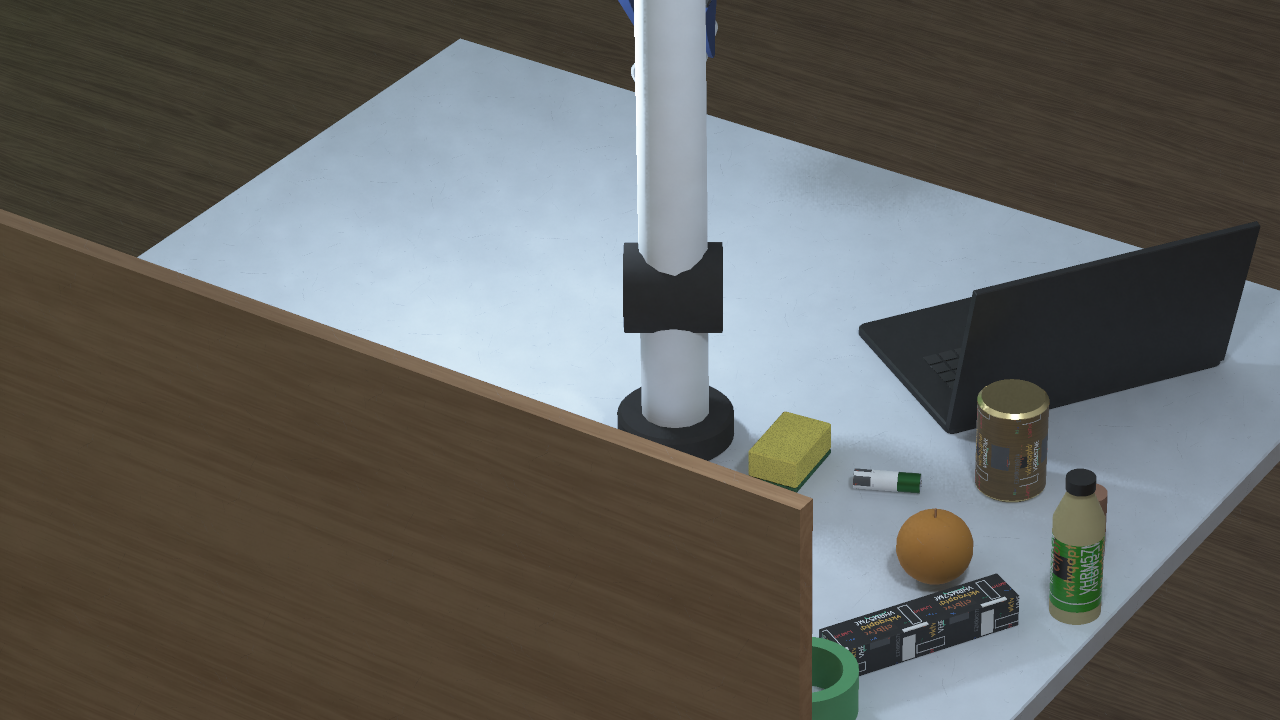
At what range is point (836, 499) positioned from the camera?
4.22 meters

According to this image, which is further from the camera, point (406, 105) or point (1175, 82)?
point (1175, 82)

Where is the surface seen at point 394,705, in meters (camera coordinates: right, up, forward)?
(-0.229, -0.322, 3.780)

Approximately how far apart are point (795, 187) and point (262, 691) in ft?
3.82

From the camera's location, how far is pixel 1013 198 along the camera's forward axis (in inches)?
254.54

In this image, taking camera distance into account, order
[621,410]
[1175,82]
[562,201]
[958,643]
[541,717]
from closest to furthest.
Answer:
[541,717]
[958,643]
[621,410]
[562,201]
[1175,82]

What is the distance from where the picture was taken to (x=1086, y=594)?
4.01m

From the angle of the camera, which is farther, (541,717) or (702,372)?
(702,372)

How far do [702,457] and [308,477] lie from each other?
686 millimetres

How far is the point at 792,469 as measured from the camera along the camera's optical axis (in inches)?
166.09

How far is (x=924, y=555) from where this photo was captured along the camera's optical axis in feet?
13.29

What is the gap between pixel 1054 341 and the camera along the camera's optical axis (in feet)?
14.03

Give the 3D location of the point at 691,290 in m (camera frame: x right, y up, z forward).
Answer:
(0.053, 0.072, 4.182)

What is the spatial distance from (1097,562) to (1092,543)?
2.7cm

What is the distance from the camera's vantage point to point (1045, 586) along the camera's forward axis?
4.09 metres

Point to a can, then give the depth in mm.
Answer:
[1011, 440], 4167 mm

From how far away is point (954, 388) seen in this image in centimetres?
427.4

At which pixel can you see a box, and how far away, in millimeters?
(927, 623), 3974 millimeters

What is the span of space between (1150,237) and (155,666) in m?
2.75
